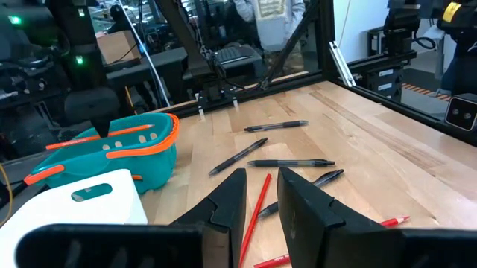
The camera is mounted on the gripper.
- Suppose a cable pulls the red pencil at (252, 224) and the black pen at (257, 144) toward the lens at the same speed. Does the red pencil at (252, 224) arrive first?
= yes
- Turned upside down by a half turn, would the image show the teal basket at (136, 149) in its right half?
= yes
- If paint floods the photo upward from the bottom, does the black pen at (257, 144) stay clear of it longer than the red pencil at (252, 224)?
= yes
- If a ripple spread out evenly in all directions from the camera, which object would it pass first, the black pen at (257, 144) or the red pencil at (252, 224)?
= the red pencil
